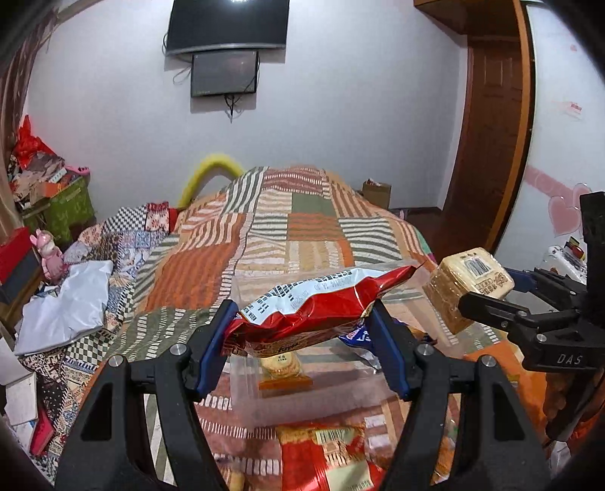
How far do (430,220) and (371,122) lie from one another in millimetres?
1169

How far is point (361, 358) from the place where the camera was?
245 mm

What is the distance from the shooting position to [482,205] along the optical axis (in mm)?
1586

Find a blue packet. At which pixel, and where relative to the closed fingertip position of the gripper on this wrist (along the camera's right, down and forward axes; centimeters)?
[357,338], offset (5.9, 6.7, 10.1)

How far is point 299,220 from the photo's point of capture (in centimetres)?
51.8

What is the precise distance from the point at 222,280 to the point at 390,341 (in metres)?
0.307

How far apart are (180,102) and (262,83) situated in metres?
0.525

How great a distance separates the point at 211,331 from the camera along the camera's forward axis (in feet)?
0.269

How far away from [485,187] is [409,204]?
78.9 centimetres

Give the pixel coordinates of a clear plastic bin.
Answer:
(302, 400)

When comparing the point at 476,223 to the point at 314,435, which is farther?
the point at 476,223

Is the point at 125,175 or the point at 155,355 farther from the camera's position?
the point at 125,175

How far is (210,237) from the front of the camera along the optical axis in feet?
1.626

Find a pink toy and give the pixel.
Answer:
(49, 253)

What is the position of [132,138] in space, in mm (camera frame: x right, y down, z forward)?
(-1087, -676, 1073)

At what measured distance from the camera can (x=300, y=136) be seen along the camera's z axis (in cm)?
144.0

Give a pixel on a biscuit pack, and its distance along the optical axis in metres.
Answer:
[281, 368], 0.209 metres

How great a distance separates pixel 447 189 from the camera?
6.604 ft

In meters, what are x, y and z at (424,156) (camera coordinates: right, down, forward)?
(1.106, -0.792, 1.806)

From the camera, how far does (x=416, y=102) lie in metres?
1.496

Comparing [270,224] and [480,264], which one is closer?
[480,264]

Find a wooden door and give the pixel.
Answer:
[491,132]

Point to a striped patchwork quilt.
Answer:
[302,234]
